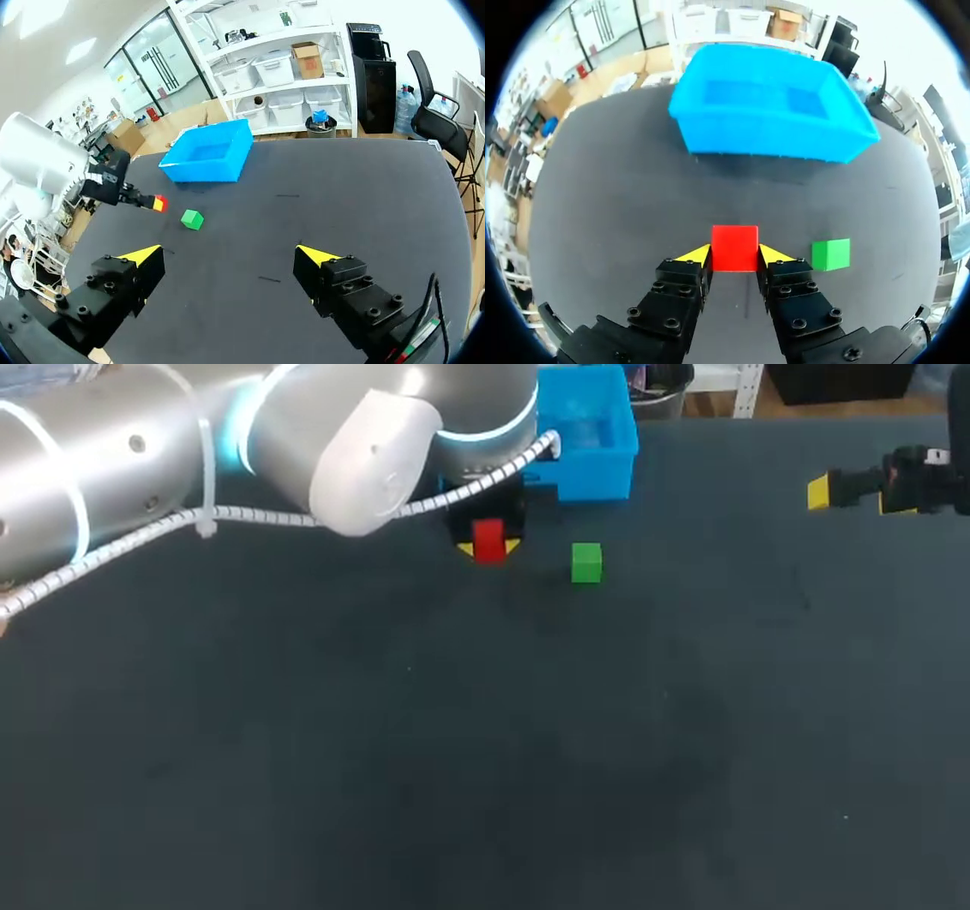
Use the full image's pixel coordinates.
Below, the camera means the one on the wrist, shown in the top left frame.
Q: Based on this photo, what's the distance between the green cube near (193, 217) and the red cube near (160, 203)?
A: 3.1 in
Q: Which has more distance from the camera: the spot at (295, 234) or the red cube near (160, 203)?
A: the red cube near (160, 203)
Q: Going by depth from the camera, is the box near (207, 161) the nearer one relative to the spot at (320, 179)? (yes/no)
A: no
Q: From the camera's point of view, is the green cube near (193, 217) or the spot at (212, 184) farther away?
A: the spot at (212, 184)
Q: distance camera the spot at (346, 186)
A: 12.0 in
